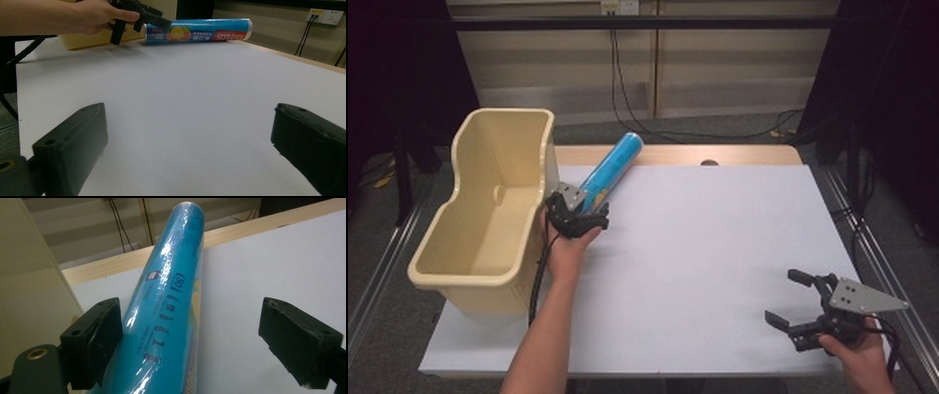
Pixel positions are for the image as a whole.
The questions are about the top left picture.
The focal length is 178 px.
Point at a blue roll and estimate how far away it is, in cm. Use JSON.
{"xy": [198, 31], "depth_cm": 47.8}
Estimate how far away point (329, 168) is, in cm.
6.8
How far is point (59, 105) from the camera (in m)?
0.250
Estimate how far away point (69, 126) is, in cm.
6.7
